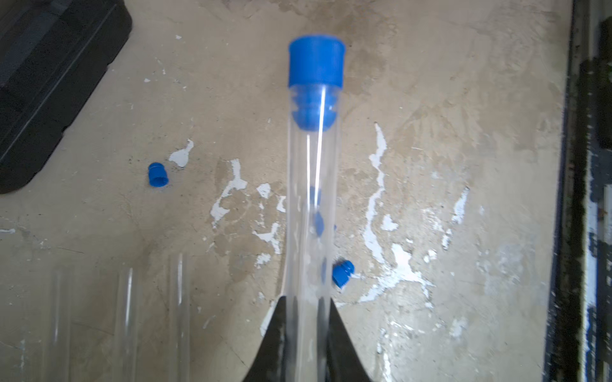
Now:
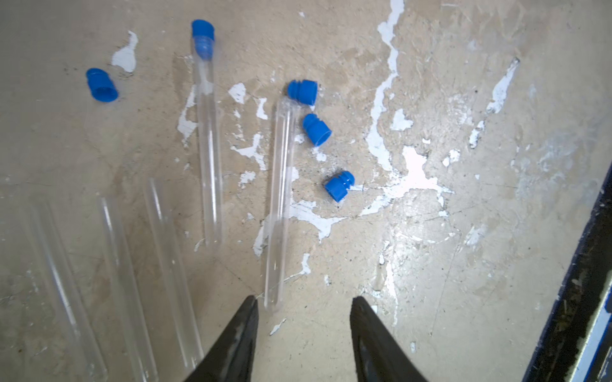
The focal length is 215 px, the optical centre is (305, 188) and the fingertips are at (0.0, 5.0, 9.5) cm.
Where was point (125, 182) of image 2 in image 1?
[153, 254]
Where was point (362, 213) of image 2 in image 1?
[360, 299]
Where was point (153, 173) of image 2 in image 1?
[180, 248]
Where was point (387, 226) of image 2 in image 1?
[382, 313]
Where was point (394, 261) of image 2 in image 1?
[390, 351]
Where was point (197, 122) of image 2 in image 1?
[227, 209]
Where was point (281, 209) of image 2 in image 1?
[297, 292]
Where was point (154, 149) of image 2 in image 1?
[186, 228]
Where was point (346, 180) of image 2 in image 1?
[348, 268]
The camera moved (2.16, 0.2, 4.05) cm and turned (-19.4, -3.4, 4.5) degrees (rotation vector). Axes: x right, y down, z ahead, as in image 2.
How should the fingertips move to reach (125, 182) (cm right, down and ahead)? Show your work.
Match in image 1: (153, 254)
Lens distortion: small
Corrected for the turn = (153, 254) rotated by (19.4, 3.4, -4.5) degrees = (181, 188)
Disparity in x = 181 - 125 = 56 px
Pixels from centre = 181 - 305 = -124 px
Depth = (focal length * move right - pixels from centre * move ahead) / disparity = (215 * 2.16 - (-124) * 4.05) / 56 = (464.4 - (-502.2)) / 56 = 966.6 / 56 = 17.3 cm
Right of the camera = (x - centre x) * depth / focal length = (125 - 305) * 17.3 / 215 = -14.5 cm
Down from the camera = (y - centre y) * depth / focal length = (182 - 188) * 17.3 / 215 = -0.5 cm
Offset = (right, down, depth) - fingertips = (-14.5, -0.5, 17.3) - (0.0, 5.0, 9.5) = (-14.5, -5.5, 7.8) cm
Between the fingers? no
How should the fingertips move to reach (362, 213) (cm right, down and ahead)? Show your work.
Match in image 1: (360, 299)
Lens distortion: small
Corrected for the turn = (360, 299) rotated by (19.4, 3.4, -4.5) degrees = (373, 214)
Disparity in x = 373 - 362 = 11 px
Pixels from centre = 373 - 305 = 68 px
Depth = (focal length * move right - pixels from centre * move ahead) / disparity = (215 * 2.16 - 68 * 4.05) / 11 = (464.4 - 275.4) / 11 = 189 / 11 = 17.2 cm
Right of the camera ≈ 4.6 cm
Down from the camera ≈ 1.8 cm
Offset = (right, down, depth) - fingertips = (4.6, 1.8, 17.2) - (0.0, 5.0, 9.5) = (4.6, -3.2, 7.7) cm
Between the fingers? no
